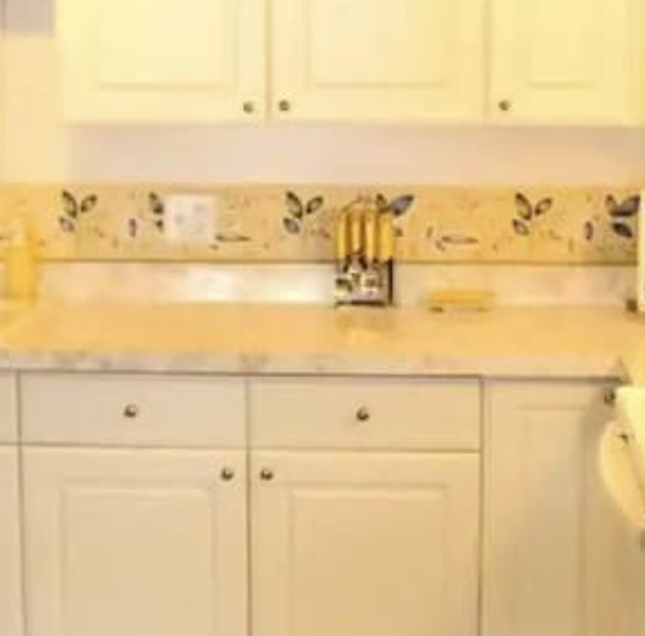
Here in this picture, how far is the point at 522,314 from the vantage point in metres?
3.53

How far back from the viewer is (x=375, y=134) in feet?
12.0

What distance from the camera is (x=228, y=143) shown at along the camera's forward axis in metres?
3.70

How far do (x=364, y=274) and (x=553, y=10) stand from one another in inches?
29.1

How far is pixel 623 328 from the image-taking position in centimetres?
338

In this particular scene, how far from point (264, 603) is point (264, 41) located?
1156mm

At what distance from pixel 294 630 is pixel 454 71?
46.9 inches

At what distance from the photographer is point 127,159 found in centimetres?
371

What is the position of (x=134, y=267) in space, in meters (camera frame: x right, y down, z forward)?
(-0.44, -0.12, 3.72)

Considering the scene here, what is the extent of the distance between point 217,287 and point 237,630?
2.75 feet

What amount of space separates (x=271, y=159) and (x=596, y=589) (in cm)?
123

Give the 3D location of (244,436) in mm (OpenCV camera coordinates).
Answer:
(-154, 233, 3162)

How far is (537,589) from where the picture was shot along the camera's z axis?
3.19 m

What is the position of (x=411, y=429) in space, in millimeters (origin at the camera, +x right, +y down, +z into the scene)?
(174, 218, 3143)

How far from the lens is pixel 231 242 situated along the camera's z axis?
146 inches

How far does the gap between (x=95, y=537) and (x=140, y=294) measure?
70 cm

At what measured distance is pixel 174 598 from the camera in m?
3.23

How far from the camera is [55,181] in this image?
3722mm
